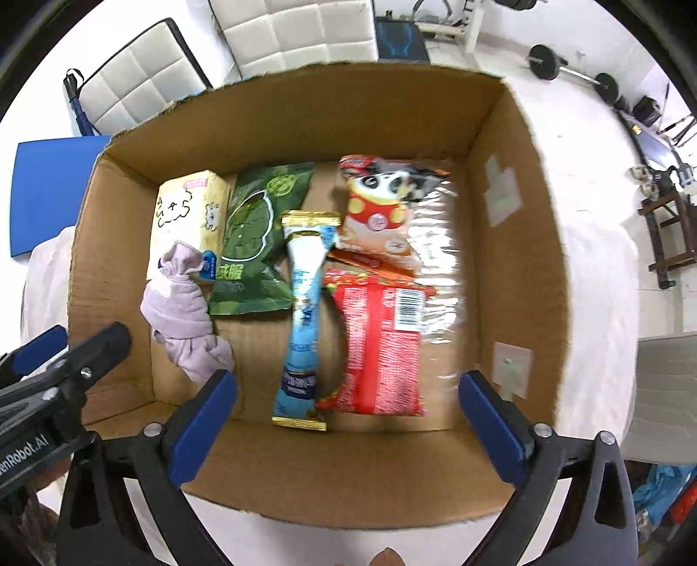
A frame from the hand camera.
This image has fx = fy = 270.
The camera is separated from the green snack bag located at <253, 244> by 0.17 m.
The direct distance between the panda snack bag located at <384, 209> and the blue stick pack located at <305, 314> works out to 0.08 m.
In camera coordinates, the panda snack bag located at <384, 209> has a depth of 0.16 m.
